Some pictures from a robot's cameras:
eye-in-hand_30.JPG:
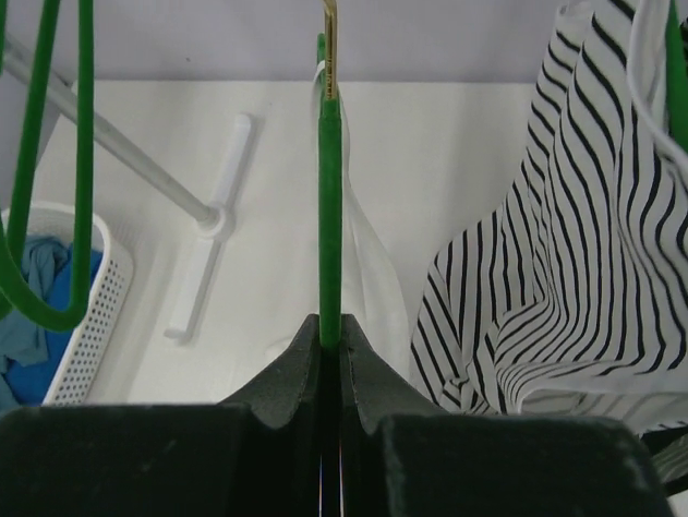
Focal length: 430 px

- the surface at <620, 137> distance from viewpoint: 272 mm
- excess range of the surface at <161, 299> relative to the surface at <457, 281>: 113 mm
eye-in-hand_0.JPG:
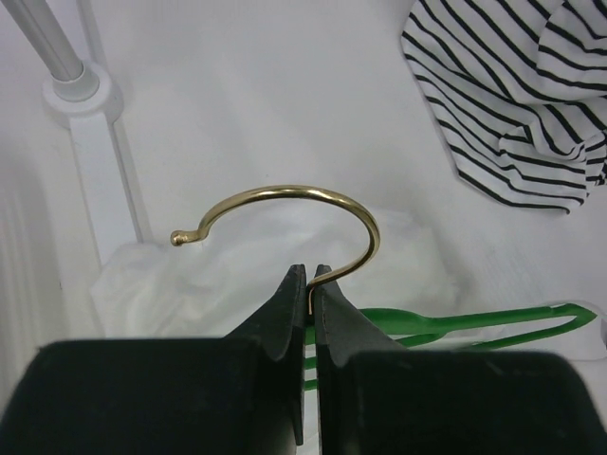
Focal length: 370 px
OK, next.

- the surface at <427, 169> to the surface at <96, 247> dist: 306 mm
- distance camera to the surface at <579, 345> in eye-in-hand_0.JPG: 329 mm
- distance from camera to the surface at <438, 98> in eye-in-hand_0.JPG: 383 mm
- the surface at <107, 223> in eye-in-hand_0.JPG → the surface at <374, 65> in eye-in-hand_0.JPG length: 305 mm
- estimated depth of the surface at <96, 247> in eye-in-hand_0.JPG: 299 mm
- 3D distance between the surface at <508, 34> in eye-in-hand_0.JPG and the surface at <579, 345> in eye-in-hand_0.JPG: 309 mm
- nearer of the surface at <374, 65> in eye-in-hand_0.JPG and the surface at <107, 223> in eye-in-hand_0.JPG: The surface at <107, 223> in eye-in-hand_0.JPG
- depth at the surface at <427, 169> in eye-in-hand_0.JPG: 365 mm
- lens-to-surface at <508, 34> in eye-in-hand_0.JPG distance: 373 mm
